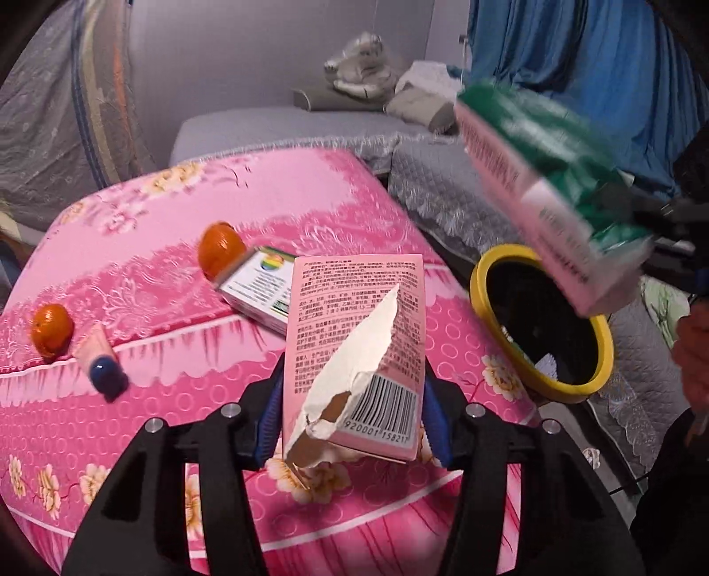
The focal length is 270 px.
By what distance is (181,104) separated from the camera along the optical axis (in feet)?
3.823

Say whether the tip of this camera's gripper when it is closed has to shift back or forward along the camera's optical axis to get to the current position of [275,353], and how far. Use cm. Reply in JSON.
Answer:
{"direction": "forward", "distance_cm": 6.8}

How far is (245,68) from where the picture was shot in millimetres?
1215

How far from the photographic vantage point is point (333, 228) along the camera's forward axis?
0.306 meters

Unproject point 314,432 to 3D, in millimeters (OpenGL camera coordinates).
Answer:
(-12, -43, -72)

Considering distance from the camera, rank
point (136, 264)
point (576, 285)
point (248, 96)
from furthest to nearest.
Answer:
point (248, 96), point (136, 264), point (576, 285)

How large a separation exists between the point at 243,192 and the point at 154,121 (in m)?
1.632

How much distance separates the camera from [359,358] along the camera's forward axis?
88 mm

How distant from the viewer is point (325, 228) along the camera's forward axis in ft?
1.007

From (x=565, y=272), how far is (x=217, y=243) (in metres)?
0.277

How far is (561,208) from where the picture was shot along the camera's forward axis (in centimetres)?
9.5

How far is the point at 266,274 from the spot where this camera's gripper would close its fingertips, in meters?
0.128

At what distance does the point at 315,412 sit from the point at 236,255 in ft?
0.676

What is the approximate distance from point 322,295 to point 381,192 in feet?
1.099

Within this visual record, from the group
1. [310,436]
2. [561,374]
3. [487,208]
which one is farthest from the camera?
[487,208]

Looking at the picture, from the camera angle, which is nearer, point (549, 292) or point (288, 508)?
point (288, 508)

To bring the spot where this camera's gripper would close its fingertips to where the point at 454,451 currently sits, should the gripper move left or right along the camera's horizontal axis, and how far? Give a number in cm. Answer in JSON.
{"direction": "right", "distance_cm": 2.7}

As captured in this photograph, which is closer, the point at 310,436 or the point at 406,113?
the point at 310,436

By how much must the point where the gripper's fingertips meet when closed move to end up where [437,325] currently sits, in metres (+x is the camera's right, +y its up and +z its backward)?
(0.071, 0.002, -0.096)

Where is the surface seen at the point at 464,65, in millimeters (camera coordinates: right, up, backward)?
(800, 1624, -1369)

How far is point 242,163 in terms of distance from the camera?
0.430 metres

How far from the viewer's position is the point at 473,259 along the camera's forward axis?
915 millimetres

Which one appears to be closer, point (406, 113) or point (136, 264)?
point (136, 264)

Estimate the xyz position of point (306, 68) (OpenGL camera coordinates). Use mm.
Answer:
(-333, 1514, -1415)

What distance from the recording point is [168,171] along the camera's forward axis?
1.340 ft

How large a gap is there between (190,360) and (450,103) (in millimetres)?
1758

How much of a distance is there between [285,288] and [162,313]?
0.424ft
